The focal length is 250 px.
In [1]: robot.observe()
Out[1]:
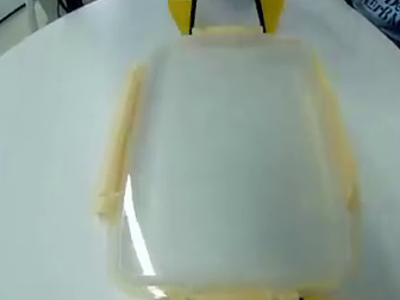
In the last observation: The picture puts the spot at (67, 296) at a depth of 12.1 cm.
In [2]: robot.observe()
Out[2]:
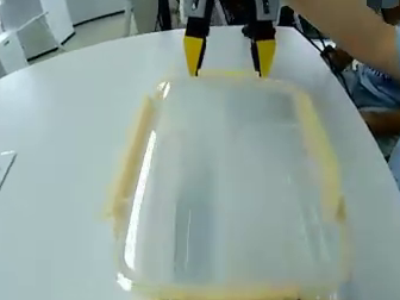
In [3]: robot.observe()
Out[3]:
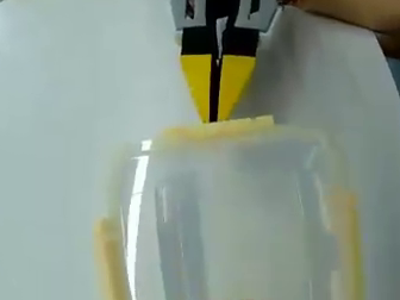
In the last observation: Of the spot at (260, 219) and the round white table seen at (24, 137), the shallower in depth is the spot at (260, 219).
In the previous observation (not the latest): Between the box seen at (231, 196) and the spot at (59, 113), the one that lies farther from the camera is the spot at (59, 113).
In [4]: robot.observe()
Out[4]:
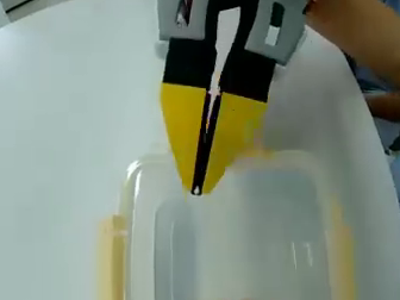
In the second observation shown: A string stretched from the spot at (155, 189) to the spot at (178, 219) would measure 3.4 cm.
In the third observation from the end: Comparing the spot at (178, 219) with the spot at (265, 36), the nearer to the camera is the spot at (178, 219).
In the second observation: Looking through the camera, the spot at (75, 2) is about 362.0 cm away.
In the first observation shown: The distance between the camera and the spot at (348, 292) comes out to 10.2 cm.
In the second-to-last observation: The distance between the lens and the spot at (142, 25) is 27.9 cm.
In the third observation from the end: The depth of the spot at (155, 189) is 20.9 cm.
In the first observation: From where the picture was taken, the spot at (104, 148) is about 17.0 cm away.
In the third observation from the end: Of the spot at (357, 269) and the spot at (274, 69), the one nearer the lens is the spot at (357, 269).
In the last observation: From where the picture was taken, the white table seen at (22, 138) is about 28.1 cm away.
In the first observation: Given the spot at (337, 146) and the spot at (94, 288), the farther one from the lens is the spot at (337, 146).
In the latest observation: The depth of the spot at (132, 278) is 19.0 cm.
